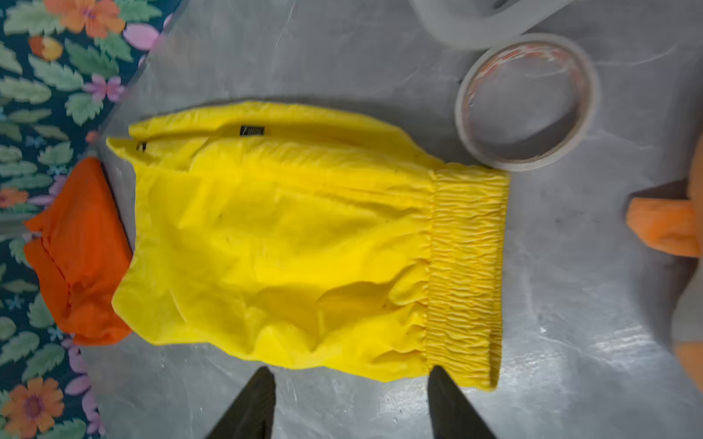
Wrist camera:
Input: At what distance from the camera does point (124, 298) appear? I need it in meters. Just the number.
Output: 0.460
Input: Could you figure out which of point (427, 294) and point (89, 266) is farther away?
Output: point (89, 266)
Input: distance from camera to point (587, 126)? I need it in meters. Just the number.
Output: 0.204
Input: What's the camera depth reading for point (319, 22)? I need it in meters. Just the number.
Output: 0.307
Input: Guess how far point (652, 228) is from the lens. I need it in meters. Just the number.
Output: 0.199
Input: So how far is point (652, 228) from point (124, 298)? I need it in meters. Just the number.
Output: 0.622
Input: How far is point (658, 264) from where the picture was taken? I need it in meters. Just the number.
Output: 0.210
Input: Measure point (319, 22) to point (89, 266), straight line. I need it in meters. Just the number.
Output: 0.587
